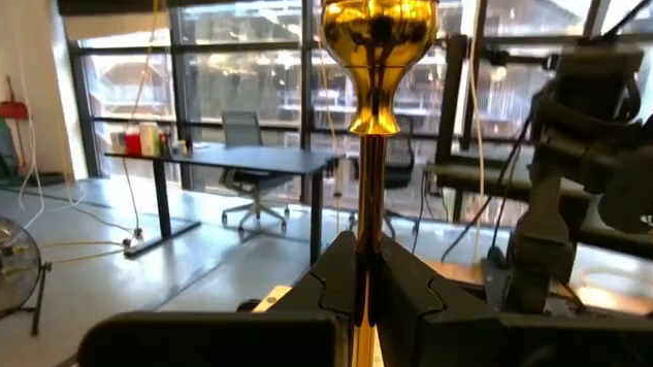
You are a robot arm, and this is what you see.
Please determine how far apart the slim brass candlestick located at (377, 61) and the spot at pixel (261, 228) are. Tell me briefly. roughly 315 cm
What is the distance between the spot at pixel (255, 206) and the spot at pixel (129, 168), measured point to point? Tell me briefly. Approximately 185 cm.
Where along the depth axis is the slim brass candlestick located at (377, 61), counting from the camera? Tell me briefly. 8 cm.
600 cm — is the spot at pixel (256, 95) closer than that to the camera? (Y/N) Y
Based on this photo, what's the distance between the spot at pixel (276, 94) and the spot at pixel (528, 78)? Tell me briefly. Somewhere around 233 cm.
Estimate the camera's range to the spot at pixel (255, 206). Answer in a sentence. The camera is 322 cm from the spot at pixel (255, 206).
